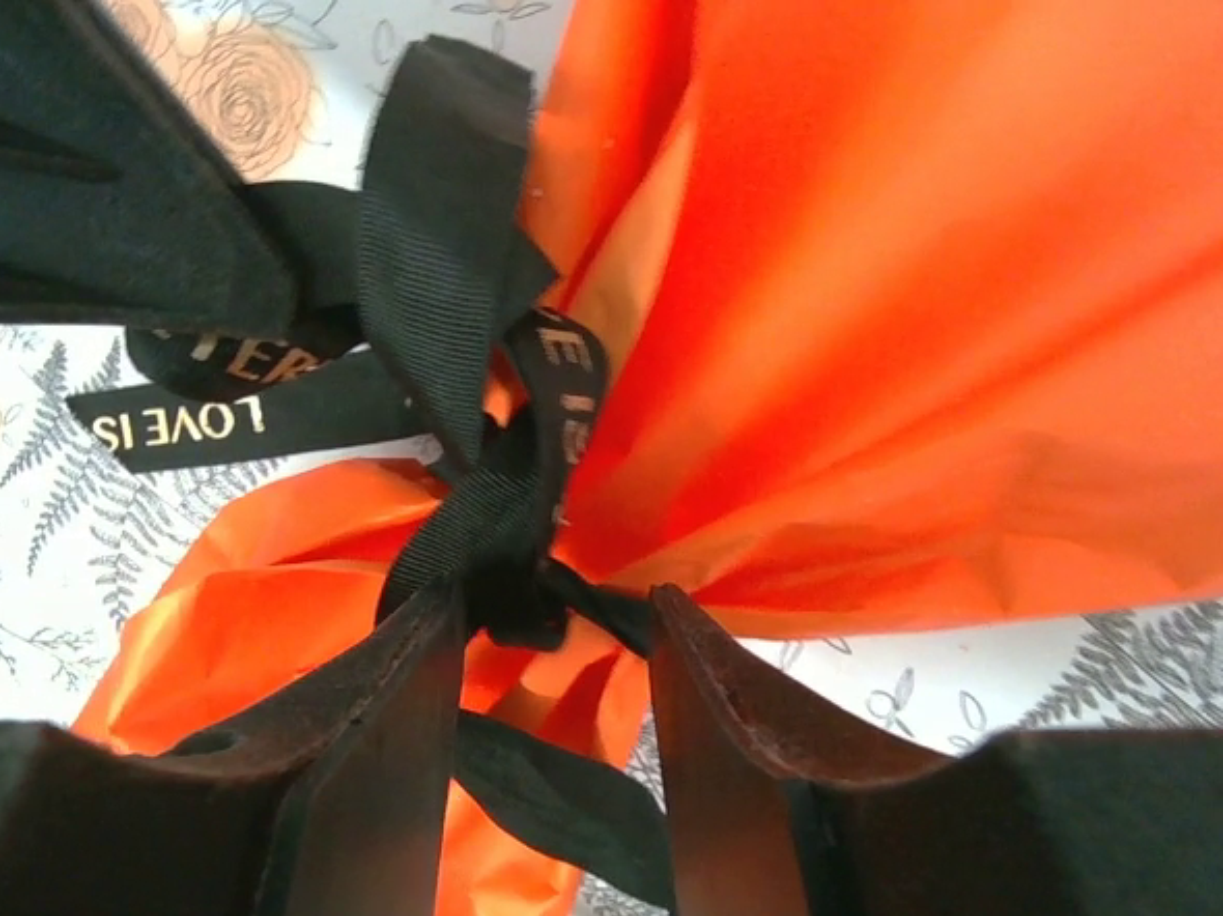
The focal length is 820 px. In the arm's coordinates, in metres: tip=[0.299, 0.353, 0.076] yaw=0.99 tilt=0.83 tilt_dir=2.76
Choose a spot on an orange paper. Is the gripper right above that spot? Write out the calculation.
Orange paper: at (892, 311)
Where the gripper would land: (555, 598)
Error right in the picture ~ 0.065 m
Error up in the picture ~ 0.058 m
Picture right, in the arm's axes = (cos(yaw), sin(yaw)) = (cos(0.99), sin(0.99)) = (0.549, 0.836)
Picture up, in the arm's axes = (-sin(yaw), cos(yaw)) = (-0.836, 0.549)
Move = error right * picture right + error up * picture up = 0.065 * (0.549, 0.836) + 0.058 * (-0.836, 0.549) = (-0.013, 0.086) m
Goal = tip + move = (0.299, 0.353) + (-0.013, 0.086) = (0.286, 0.439) m
Distance to move = sqrt((-0.013)**2 + 0.086**2) = 0.087 m
Lined up (within 0.02 m)? 0.087 >= 0.02, so no
